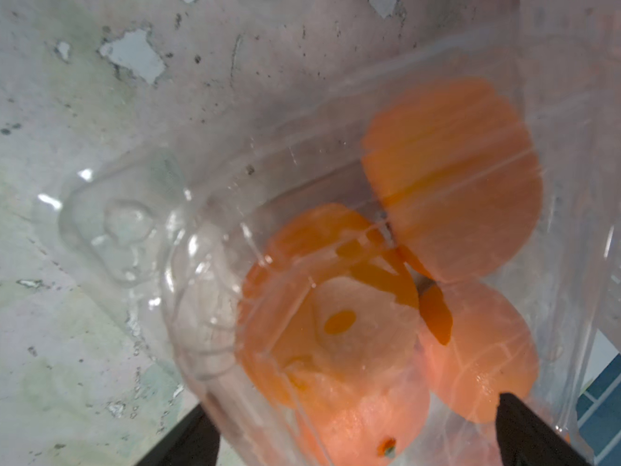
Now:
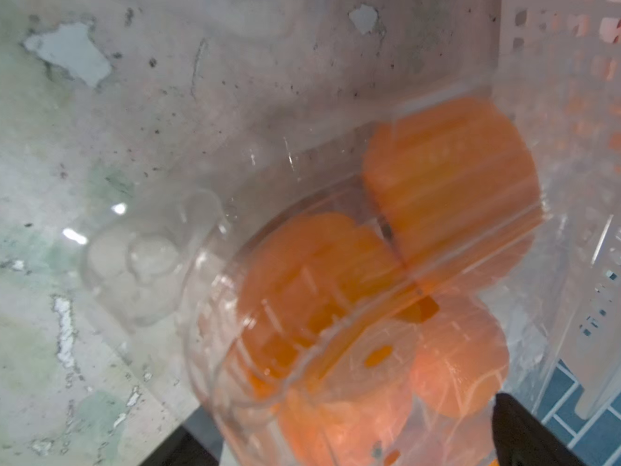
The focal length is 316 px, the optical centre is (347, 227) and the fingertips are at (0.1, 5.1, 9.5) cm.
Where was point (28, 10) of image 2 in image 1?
[102, 23]
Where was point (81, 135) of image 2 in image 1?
[143, 126]
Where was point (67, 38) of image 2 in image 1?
[131, 43]
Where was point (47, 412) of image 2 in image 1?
[120, 376]
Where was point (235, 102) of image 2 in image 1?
[268, 90]
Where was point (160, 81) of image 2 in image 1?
[204, 75]
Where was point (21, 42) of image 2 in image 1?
[97, 49]
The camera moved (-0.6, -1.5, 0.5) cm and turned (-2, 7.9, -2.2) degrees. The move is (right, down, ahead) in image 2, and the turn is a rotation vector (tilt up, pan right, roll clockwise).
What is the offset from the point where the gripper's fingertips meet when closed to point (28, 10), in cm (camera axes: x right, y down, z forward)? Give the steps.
In image 1: (102, 23)
Lens distortion: small
With the camera's turn undone = (102, 23) rotated by (2, -7.9, 2.2) degrees = (25, -33)
Parallax in y = -33 - 10 = -43 px
Pixels from centre = -33 - 227 = -260 px
Depth = (focal length * move down - pixels from centre * move ahead) / parallax = (316 * (-1.5) - (-260) * 0.5) / (-43) = (-474 - (-130)) / (-43) = -344 / (-43) = 8.0 cm
Right of the camera ≈ -8.1 cm
Down from the camera ≈ -5.2 cm
From the fingertips = (right, down, depth) - fingertips = (-8.1, -5.2, 8.0) - (0.1, 5.1, 9.5) = (-8.2, -10.3, -1.5) cm
Between the fingers? no
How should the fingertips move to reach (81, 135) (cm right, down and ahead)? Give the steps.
In image 1: (143, 126)
Lens distortion: small
With the camera's turn undone = (143, 126) rotated by (2, -7.9, 2.2) degrees = (76, 92)
Parallax in y = 92 - 135 = -43 px
Pixels from centre = 92 - 227 = -135 px
Depth = (focal length * move down - pixels from centre * move ahead) / parallax = (316 * (-1.5) - (-135) * 0.5) / (-43) = (-474 - (-67.5)) / (-43) = -406.5 / (-43) = 9.5 cm
Right of the camera ≈ -8.1 cm
Down from the camera ≈ -2.6 cm
From the fingertips = (right, down, depth) - fingertips = (-8.1, -2.6, 9.5) - (0.1, 5.1, 9.5) = (-8.2, -7.7, 0.0) cm
Between the fingers? no
